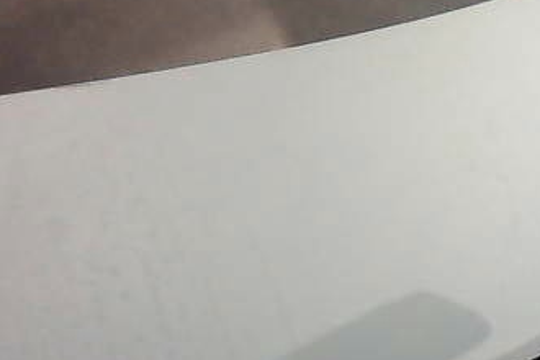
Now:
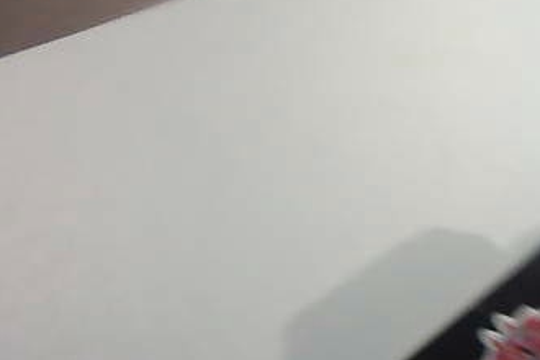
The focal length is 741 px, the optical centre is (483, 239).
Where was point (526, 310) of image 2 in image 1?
out of view
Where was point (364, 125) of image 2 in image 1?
[437, 189]
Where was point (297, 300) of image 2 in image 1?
[343, 335]
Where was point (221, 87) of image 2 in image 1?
[320, 129]
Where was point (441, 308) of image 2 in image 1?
out of view
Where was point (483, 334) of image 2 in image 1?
out of view
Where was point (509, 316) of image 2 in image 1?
out of view
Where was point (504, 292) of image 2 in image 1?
out of view
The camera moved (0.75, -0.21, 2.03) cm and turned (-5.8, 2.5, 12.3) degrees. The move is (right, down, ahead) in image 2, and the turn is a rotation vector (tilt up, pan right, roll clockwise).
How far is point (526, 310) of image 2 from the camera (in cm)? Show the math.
Same point in image 1: out of view, so can't triangulate
Estimated depth ~ 30.0 cm
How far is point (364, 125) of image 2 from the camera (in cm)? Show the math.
Same point in image 1: (437, 189)
Lens distortion: small
Without the rotation = (437, 189) rotated by (5.8, -2.5, -12.3) degrees = (386, 128)
Shift in x = 386 - 364 = 22 px
Pixels from centre = 386 - 483 = -97 px
Depth = (focal length * move right - pixels from centre * move ahead) / shift = (741 * 0.75 - (-97) * 2.03) / 22 = (555.75 - (-196.91)) / 22 = 752.66 / 22 = 34.2 cm
